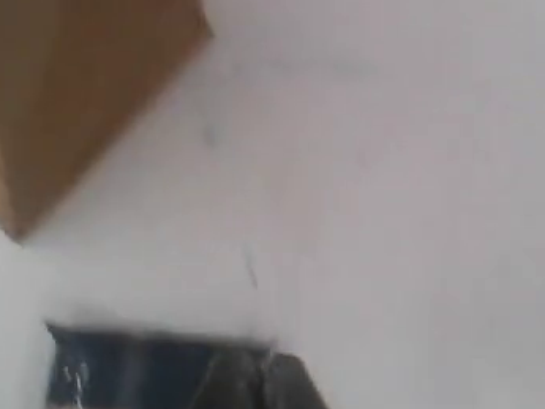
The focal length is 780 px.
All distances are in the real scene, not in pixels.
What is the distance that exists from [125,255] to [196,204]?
41 mm

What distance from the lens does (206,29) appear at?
39.0 cm

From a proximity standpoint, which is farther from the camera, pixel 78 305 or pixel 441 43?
pixel 441 43

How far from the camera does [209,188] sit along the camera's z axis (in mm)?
372

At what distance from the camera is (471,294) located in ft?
1.173

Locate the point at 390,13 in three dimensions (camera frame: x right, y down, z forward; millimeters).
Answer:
(61, -98, 402)

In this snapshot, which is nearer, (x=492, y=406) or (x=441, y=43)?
(x=492, y=406)

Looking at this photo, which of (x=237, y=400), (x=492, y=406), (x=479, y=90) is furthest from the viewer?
(x=479, y=90)

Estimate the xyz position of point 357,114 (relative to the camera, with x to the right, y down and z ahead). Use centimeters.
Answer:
(4.2, -4.4, 38.5)

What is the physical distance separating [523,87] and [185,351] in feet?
0.688

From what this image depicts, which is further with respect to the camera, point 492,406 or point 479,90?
point 479,90

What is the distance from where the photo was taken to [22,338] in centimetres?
34.8

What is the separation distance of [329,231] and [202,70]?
10.5 centimetres

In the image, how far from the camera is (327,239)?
1.196 feet

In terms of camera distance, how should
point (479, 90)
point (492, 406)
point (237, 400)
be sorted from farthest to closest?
point (479, 90) > point (492, 406) > point (237, 400)

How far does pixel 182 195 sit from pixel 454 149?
0.133 m

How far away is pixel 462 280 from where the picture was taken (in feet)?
1.179

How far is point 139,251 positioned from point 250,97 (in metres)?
0.095

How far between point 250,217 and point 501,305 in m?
0.121

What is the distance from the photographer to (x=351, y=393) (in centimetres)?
34.3

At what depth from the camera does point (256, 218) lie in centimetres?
36.8

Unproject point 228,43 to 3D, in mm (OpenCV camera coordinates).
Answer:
(-23, -82, 396)

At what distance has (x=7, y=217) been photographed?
34.3cm
